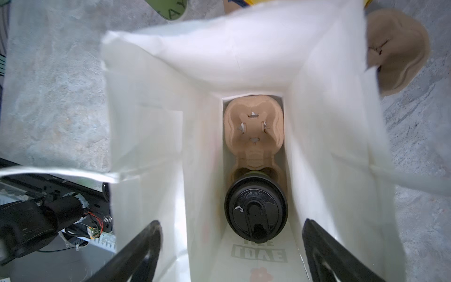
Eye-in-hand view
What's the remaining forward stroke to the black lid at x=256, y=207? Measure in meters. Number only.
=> 0.093
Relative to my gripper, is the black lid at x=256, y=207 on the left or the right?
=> right
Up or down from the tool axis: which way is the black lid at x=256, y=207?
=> down
